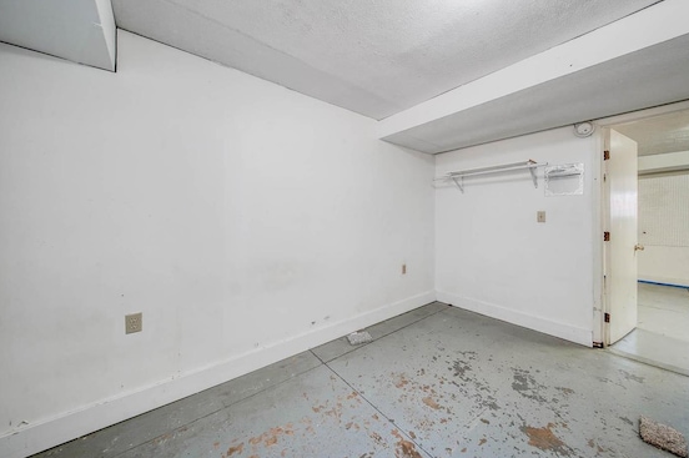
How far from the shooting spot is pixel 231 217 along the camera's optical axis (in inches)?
78.3

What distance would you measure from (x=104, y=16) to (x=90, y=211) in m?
0.98

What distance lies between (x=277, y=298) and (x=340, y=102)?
74.6 inches

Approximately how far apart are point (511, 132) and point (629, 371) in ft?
7.55

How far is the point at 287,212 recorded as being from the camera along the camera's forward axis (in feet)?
7.40

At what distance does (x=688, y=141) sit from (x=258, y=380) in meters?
5.66

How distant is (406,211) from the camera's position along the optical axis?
10.5 feet

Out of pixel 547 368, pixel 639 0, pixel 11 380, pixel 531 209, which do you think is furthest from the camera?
pixel 531 209

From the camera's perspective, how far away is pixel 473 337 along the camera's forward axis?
2.49 meters

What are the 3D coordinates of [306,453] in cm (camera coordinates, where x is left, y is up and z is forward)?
(18, -116, 137)

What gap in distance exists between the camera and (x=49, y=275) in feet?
4.88

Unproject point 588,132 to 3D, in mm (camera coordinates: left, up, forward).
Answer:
(-2276, 893, 2190)

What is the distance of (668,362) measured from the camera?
75.4 inches

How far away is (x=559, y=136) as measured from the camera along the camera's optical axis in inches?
94.0

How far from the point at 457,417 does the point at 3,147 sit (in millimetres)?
2807

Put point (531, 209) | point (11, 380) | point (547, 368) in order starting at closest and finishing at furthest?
point (11, 380), point (547, 368), point (531, 209)

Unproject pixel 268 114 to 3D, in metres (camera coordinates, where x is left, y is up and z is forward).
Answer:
(0.60, 0.94, 2.13)

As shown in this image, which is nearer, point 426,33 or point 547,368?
point 426,33

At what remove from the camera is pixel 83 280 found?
1.56 m

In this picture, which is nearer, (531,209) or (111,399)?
(111,399)

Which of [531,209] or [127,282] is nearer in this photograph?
[127,282]

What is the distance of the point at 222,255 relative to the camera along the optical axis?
1965 millimetres

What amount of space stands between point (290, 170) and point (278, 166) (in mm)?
102
